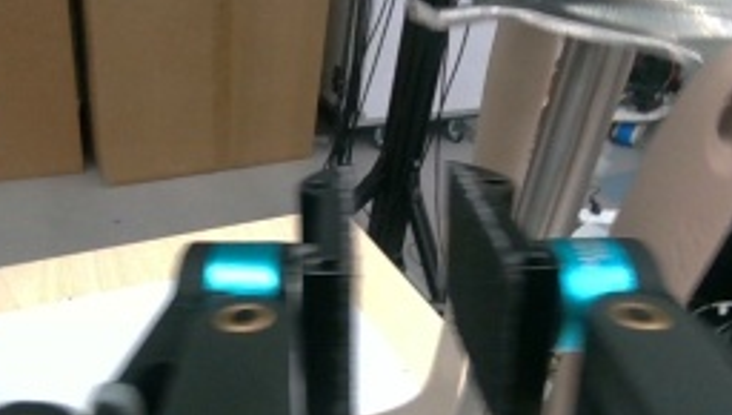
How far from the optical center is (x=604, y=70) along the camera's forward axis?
16.1cm

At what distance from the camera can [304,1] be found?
1.93 m

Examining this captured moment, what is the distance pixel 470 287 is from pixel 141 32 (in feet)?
6.00

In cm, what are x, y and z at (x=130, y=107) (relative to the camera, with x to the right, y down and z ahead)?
(-70.7, -30.0, 182.3)

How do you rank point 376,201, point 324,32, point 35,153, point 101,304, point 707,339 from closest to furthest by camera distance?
1. point 707,339
2. point 101,304
3. point 376,201
4. point 35,153
5. point 324,32

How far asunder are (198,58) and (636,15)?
1.85 metres

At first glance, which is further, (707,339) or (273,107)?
(273,107)

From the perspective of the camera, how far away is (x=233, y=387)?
0.06 metres

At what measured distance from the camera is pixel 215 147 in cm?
203.6

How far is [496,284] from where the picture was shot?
0.285 feet

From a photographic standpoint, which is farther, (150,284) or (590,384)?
(150,284)

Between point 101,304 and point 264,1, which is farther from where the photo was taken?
point 264,1

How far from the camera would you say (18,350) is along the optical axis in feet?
1.71

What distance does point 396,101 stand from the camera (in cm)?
146.7

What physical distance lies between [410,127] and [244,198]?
2.345 ft

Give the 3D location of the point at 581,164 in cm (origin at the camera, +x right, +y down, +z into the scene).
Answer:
(6.0, -1.2, 17.7)

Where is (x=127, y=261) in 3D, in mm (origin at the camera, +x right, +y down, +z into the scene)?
(-258, 59, 660)

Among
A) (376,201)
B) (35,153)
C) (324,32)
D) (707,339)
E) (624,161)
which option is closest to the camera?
(707,339)

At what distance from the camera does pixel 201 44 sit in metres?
1.83

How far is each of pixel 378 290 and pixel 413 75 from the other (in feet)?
2.74

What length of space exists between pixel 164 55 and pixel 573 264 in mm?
1877

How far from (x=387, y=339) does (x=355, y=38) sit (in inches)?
33.45

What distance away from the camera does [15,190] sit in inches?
71.52
